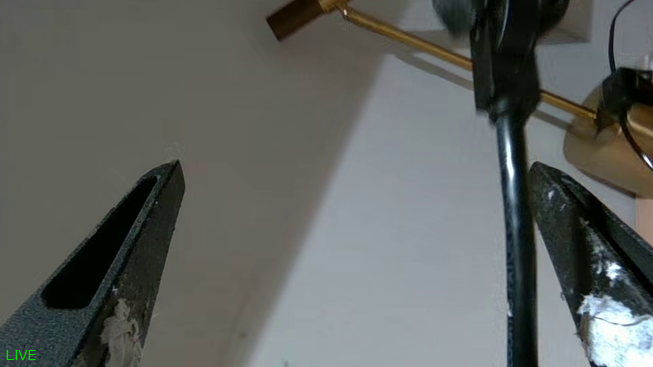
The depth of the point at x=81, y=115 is 50 cm.
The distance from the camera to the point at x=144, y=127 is 51 cm.
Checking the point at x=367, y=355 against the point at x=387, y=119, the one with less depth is the point at x=367, y=355.
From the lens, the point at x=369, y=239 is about 50 cm away.
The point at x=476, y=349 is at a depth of 46 cm.
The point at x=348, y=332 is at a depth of 44 cm.
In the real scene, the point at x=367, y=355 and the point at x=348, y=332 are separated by 3 cm, point to point.
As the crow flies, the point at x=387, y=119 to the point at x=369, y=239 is 17 cm.
